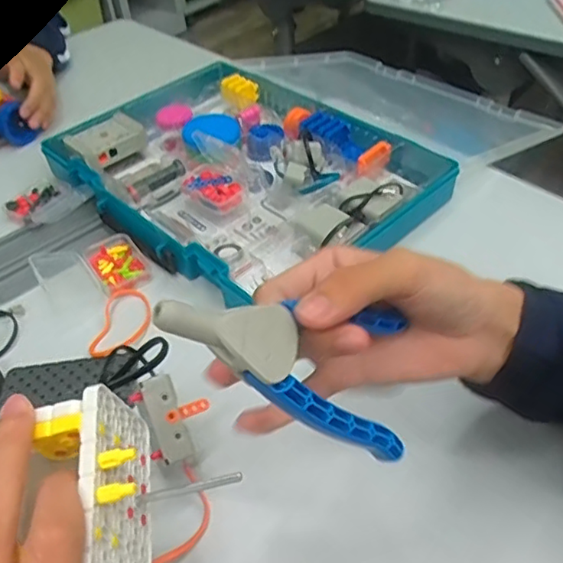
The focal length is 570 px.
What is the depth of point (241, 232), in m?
0.553
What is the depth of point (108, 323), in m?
0.469
